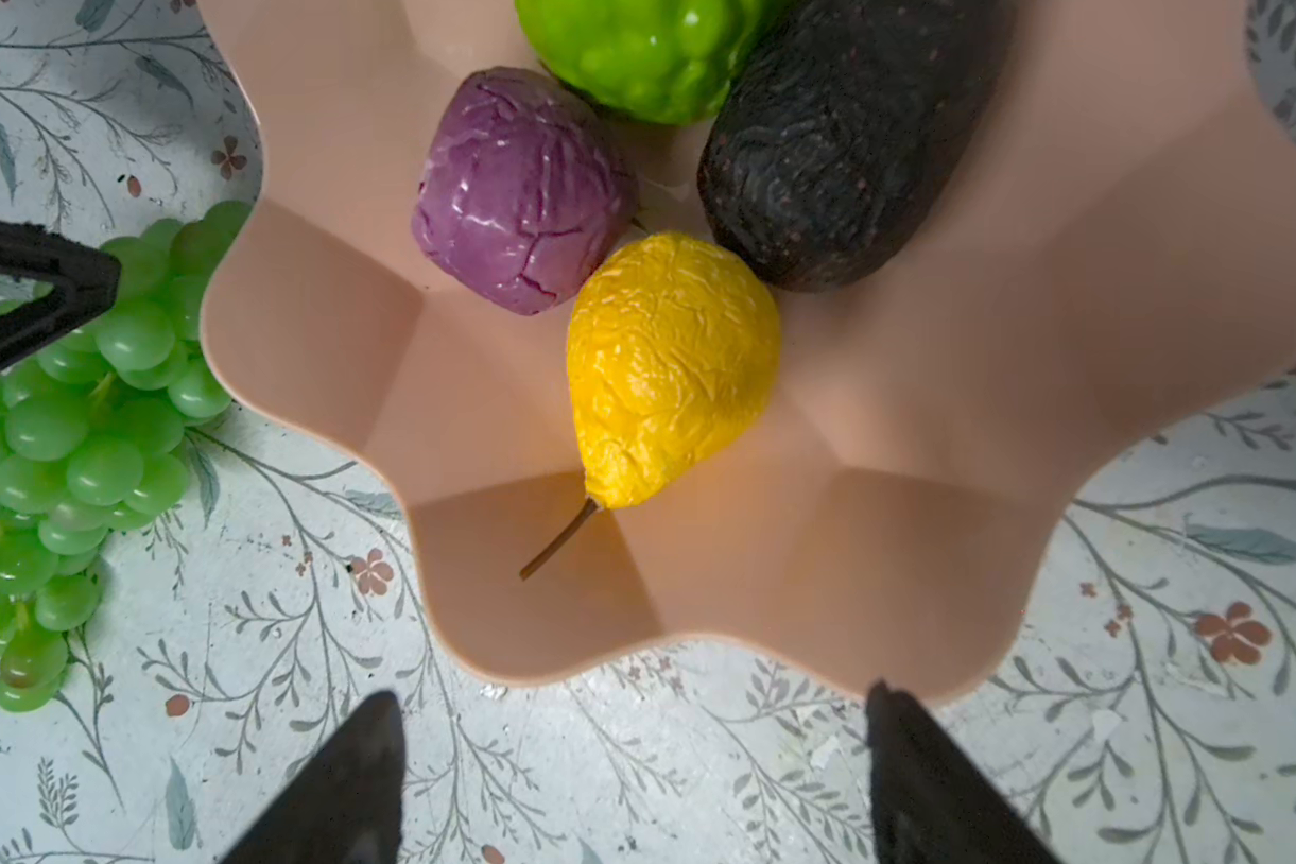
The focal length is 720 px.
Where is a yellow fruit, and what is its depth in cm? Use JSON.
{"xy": [674, 339], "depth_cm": 15.4}
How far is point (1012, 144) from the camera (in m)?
0.172
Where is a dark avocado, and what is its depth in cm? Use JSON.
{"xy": [859, 96], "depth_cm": 15.0}
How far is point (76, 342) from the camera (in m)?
0.209
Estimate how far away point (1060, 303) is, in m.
0.164
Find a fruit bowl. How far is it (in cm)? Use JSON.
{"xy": [1120, 273], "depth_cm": 15.4}
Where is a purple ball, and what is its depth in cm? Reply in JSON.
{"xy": [525, 197], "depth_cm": 16.2}
